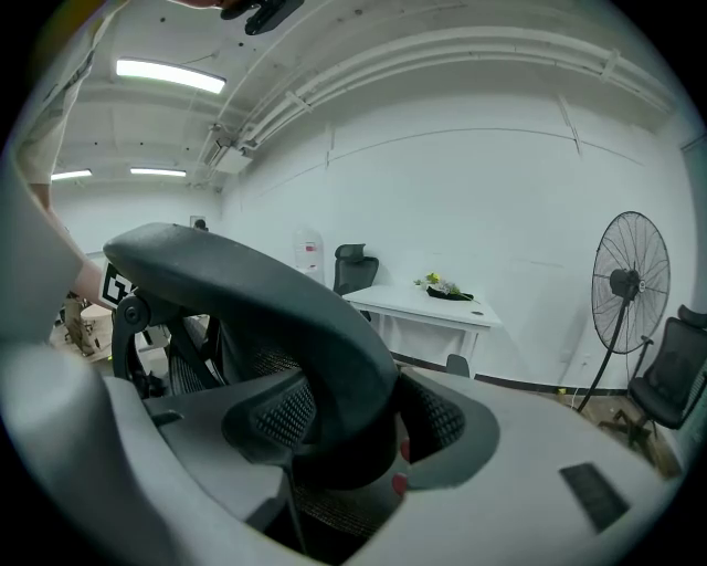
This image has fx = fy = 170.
Camera distance of the surface at <450, 279>, in meters? No need to be exact. Answer in a sentence.
I'd estimate 1.4m.
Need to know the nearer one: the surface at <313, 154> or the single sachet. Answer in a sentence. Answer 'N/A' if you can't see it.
N/A
Please report the distance between the lens and the surface at <442, 270>. Use meters. No need to be exact. Answer in a sentence.
The depth is 1.4m.
